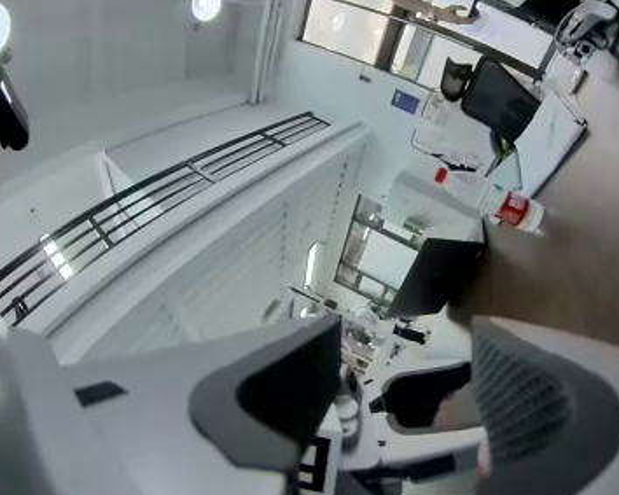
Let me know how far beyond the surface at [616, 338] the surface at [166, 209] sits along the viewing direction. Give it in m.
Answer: about 2.67 m
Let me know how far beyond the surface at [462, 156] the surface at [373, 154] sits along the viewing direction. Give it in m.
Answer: about 1.15 m
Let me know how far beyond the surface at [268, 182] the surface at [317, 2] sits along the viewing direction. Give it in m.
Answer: about 0.61 m
